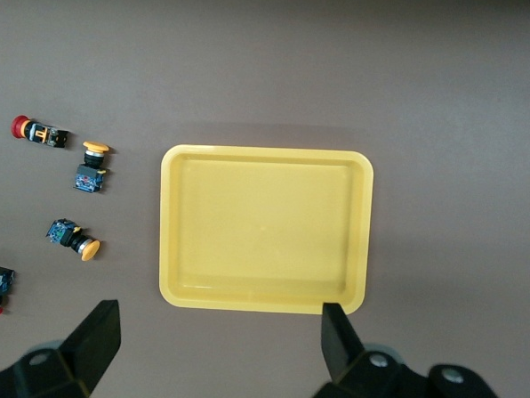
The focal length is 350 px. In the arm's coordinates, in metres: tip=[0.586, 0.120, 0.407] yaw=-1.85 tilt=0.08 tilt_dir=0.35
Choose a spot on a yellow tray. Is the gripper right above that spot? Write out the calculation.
Yellow tray: pixel (266, 226)
Where the gripper would land: (251, 209)
Error right in the image ≈ 0.024 m
Error up in the image ≈ -0.030 m
Image right, in the arm's axes = (cos(yaw), sin(yaw)) = (cos(-1.85), sin(-1.85)) = (-0.276, -0.961)
Image up, in the arm's axes = (-sin(yaw), cos(yaw)) = (0.961, -0.276)
Move = error right × image right + error up × image up = 0.024 × (-0.276, -0.961) + (-0.030) × (0.961, -0.276) = (-0.035, -0.015) m
Target = tip + move = (0.586, 0.120) + (-0.035, -0.015) = (0.551, 0.105) m
Distance to move = √((-0.035)² + (-0.015)²) = 0.038 m
Lined up (within 0.02 m)? 0.038 ≥ 0.02, so no
